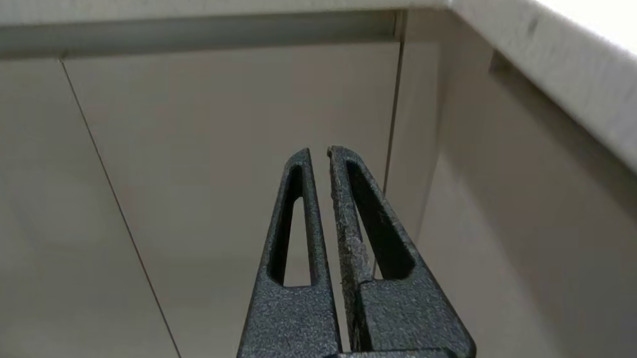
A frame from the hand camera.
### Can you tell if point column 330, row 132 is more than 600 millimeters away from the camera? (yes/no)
No

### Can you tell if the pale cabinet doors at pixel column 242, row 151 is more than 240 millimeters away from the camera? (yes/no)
Yes

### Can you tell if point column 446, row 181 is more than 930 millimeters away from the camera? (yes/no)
No

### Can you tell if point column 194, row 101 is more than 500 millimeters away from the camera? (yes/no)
No

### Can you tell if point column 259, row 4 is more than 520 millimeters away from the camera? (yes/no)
No

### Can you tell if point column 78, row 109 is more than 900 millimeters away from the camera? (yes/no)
No

